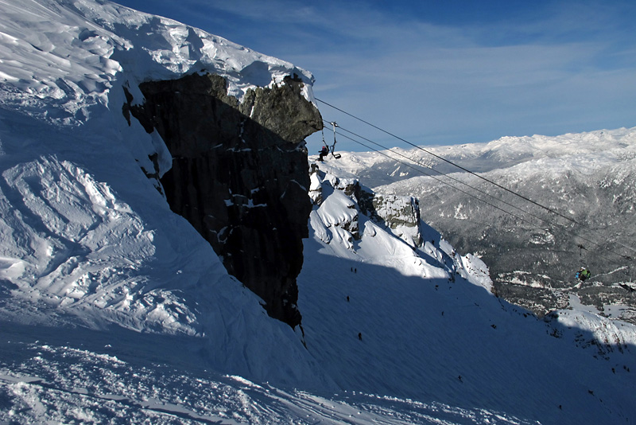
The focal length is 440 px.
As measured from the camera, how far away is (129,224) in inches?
363

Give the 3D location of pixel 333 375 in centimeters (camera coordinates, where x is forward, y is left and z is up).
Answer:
(1911, -67, -707)

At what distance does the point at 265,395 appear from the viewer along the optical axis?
20.9 ft

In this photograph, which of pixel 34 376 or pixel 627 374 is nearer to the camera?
pixel 34 376

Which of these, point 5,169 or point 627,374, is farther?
point 627,374

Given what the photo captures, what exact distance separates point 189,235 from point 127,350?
189 inches

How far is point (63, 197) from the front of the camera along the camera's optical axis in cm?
860

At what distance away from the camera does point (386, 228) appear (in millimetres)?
58812

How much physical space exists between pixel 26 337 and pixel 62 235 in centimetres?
267

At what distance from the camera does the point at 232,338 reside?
32.5 feet

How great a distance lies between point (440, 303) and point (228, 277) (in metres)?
33.8

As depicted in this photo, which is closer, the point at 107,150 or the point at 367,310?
the point at 107,150

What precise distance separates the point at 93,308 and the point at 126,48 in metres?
9.52

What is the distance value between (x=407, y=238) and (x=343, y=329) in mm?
32464

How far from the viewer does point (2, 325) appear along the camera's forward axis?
610cm

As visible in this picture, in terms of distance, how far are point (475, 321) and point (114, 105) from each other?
39.0 m

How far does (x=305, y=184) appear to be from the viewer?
63.1 feet

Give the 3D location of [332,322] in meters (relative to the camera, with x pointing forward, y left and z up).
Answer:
(26.61, -0.89, -6.66)

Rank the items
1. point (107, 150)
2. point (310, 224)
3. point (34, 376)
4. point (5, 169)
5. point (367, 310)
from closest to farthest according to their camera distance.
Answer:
point (34, 376), point (5, 169), point (107, 150), point (367, 310), point (310, 224)

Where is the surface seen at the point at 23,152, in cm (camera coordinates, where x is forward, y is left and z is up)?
(866, 580, 118)

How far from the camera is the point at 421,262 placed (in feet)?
156

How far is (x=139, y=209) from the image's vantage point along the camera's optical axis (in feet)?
32.2

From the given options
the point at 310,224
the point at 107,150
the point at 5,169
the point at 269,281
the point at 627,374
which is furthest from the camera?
the point at 627,374
